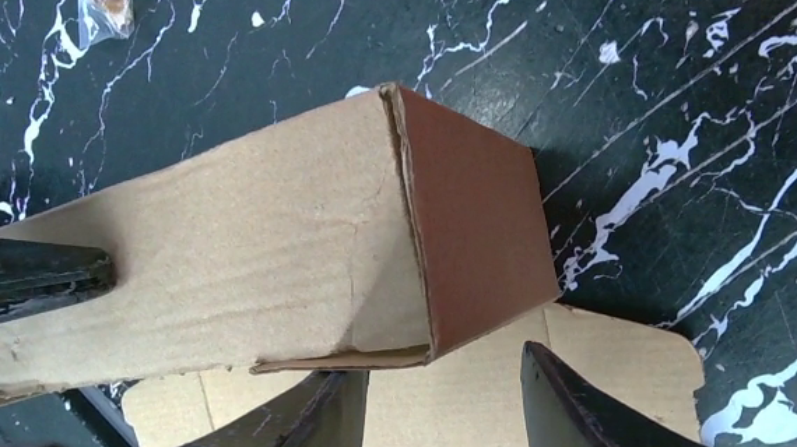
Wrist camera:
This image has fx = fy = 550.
[request] my fingertips and the cardboard at (365, 232): how far apart? Tell me briefly.
[reply] 0.05 meters from the fingertips.
